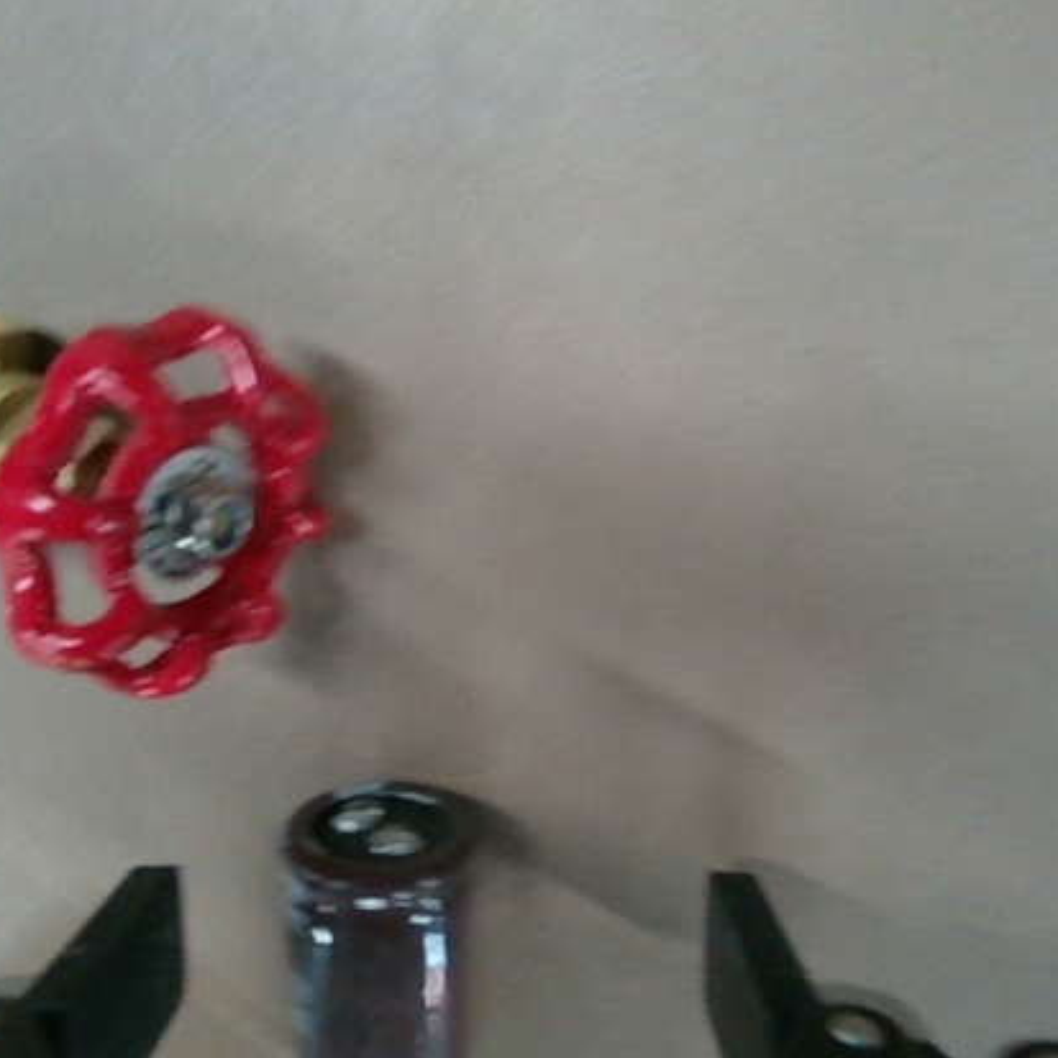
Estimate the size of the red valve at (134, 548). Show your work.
Actual span ≈ 4.7 cm
Endpoints: (78, 669), (240, 326)
Span in pixels = √((240 − 78)² + (669 − 326)²) = 379 px
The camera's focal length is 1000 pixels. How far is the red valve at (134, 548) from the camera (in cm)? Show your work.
Depth = focal length × actual span ÷ span in pixels = 1000 × 4.7 ÷ 379 = 12.4 cm
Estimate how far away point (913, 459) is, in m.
0.135
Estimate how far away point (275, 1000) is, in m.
0.184
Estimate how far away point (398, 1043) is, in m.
0.150
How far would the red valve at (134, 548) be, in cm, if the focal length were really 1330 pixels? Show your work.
Depth = focal length × actual span ÷ span in pixels = 1330 × 4.7 ÷ 379 = 16.5 cm
